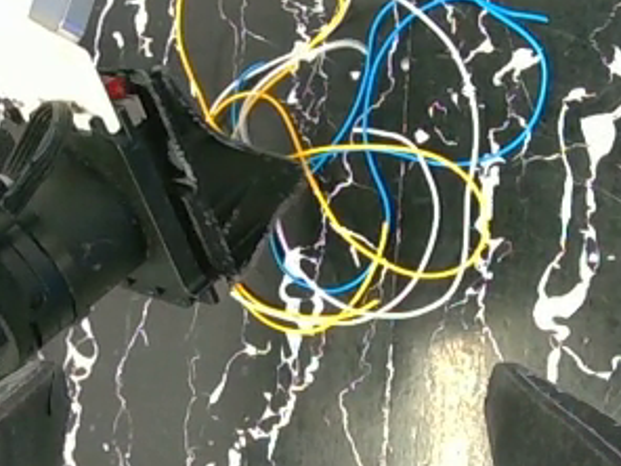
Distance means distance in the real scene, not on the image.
A straight line from pixel (525,30) to pixel (586,324) would be 13.1 centimetres long.
The scene depth at pixel (334,261) is 40.7 centimetres.
In this image, the depth of pixel (334,141) is roughly 41.3 centimetres.
Comparing how far pixel (221,351) and pixel (586,324) are from the camera, the nearer is pixel (586,324).
Given pixel (311,339) and pixel (223,166), the farther one from the lens is pixel (311,339).
The real-world distance between pixel (223,166) and pixel (221,351) is approximately 13.3 centimetres.
